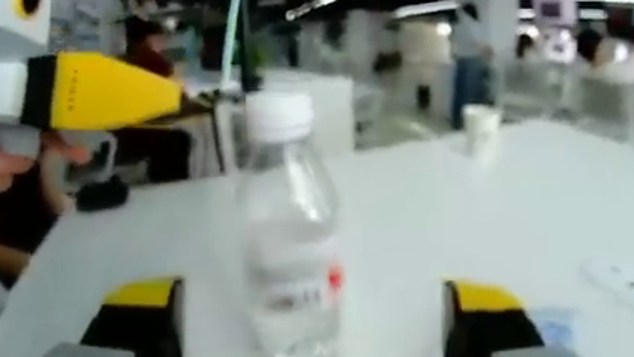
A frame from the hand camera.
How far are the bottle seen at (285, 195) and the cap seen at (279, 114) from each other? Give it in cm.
roughly 3.8 cm
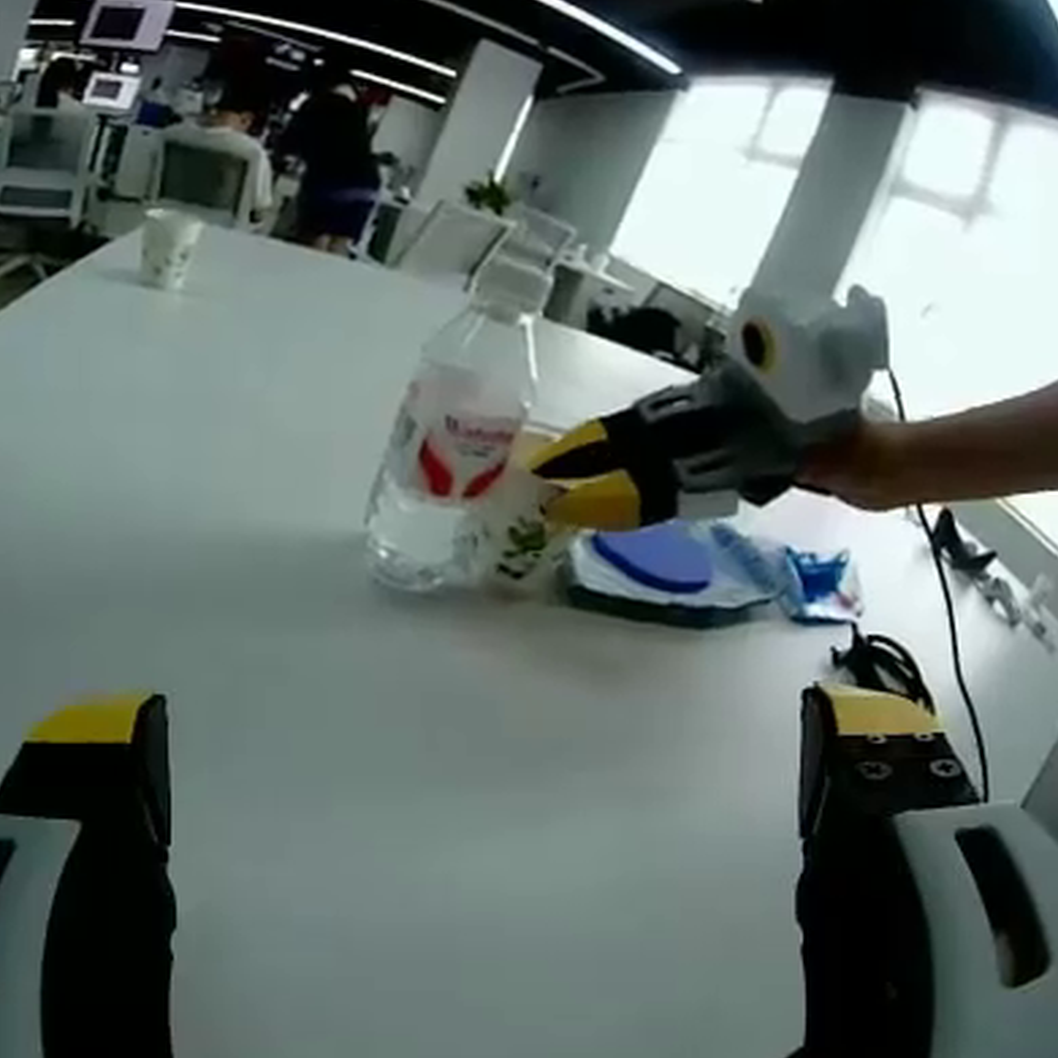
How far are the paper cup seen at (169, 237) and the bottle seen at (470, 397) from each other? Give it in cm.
roughly 48.4 cm
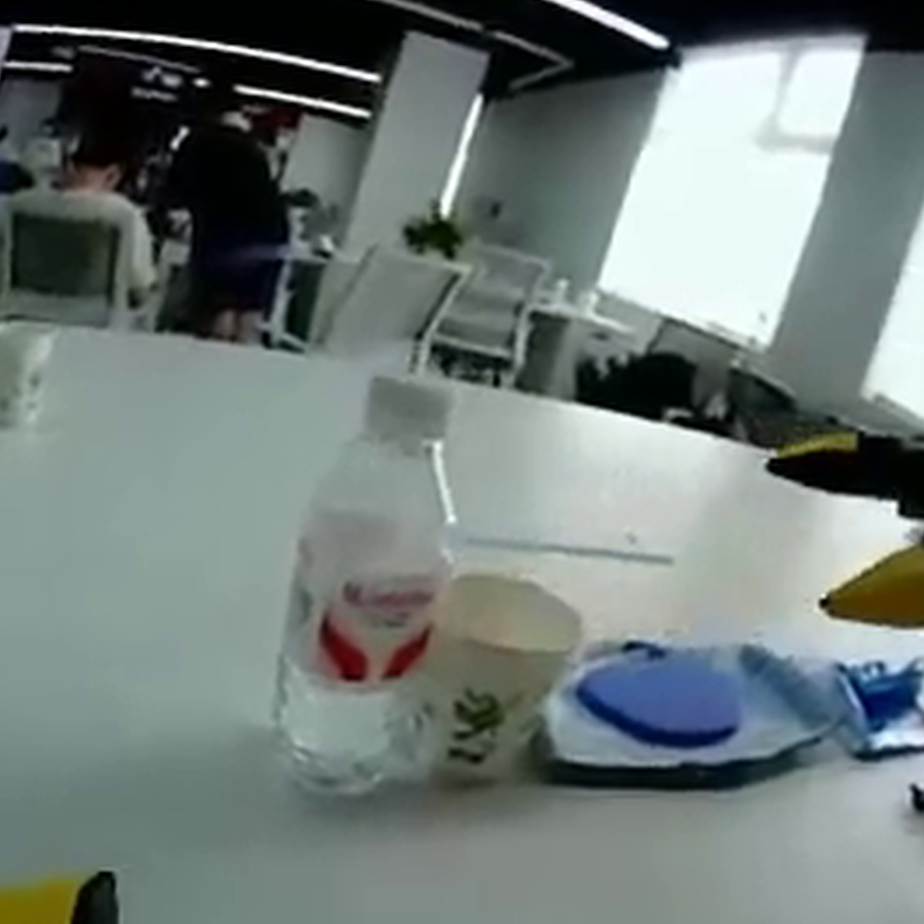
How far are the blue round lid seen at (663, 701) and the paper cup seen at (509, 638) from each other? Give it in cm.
roughly 15.0 cm
